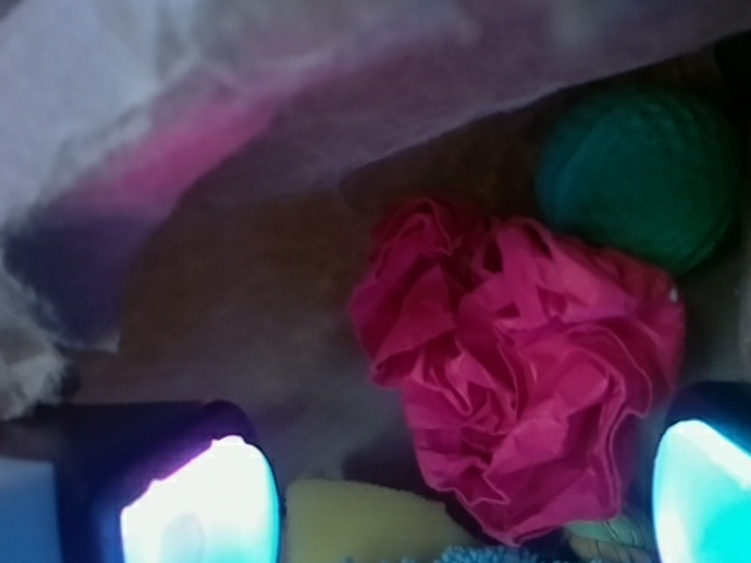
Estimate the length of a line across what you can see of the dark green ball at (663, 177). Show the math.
Real size ≈ 3.5 cm
Edges: (550, 136), (738, 204)
Size in the image = √((738 − 550)² + (204 − 136)²) = 200 px
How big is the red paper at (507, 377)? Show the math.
Real size ≈ 4.6 cm
Edges: (355, 320), (624, 421)
Size in the image = √((624 − 355)² + (421 − 320)²) = 287 px
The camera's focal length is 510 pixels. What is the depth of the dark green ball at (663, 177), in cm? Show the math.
Distance = focal length × real size ÷ size in the image = 510 × 3.5 ÷ 200 = 8.9 cm
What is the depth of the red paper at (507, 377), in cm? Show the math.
Distance = focal length × real size ÷ size in the image = 510 × 4.6 ÷ 287 = 8.2 cm
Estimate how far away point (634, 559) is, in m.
0.095
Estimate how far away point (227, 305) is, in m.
0.110
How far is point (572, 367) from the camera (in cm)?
7.7
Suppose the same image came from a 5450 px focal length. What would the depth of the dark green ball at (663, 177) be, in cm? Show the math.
Distance = focal length × real size ÷ size in the image = 5450 × 3.5 ÷ 200 = 95.4 cm
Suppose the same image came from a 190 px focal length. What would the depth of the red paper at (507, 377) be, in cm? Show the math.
Distance = focal length × real size ÷ size in the image = 190 × 4.6 ÷ 287 = 3.0 cm
